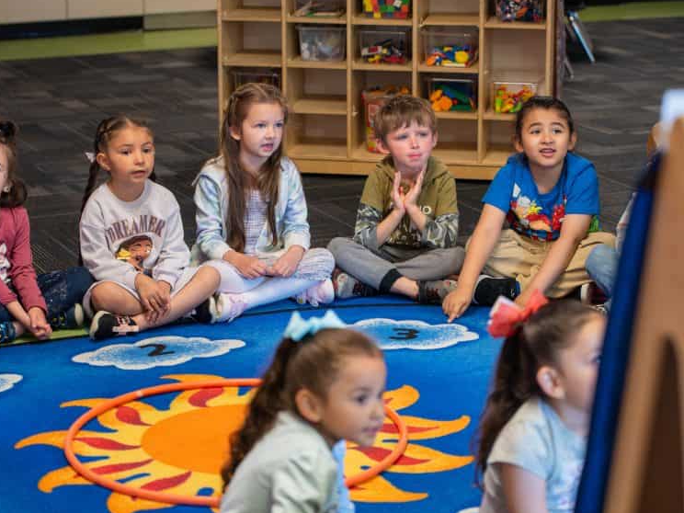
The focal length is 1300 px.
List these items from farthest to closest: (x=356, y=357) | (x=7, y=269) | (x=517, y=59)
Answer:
1. (x=517, y=59)
2. (x=7, y=269)
3. (x=356, y=357)

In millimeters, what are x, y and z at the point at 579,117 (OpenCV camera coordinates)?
(1245, -730, 6803)

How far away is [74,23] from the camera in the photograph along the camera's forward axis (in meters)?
9.39

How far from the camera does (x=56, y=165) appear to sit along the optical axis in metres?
5.79

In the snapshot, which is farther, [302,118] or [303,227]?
[302,118]

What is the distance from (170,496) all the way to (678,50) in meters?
6.96

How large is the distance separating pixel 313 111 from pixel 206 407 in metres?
2.52

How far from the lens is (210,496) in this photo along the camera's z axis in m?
2.68

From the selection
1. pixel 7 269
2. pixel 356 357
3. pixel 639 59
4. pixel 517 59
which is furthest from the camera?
pixel 639 59

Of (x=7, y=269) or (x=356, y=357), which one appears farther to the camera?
(x=7, y=269)

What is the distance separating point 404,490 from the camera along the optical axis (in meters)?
2.74

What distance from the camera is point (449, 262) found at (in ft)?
13.4

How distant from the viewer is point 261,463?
197 centimetres

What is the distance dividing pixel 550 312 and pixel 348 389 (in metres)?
0.35

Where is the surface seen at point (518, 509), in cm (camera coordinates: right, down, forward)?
(27, 39, 203)

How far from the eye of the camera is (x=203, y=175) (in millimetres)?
3970

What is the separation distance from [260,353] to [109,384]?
450 millimetres

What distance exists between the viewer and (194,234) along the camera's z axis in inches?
184

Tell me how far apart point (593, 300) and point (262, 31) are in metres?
2.34

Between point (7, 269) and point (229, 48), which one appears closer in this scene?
point (7, 269)

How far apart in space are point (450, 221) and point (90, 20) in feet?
19.6

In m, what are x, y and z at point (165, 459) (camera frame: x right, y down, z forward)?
(-0.39, 0.45, 2.91)

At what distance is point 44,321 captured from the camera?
366cm
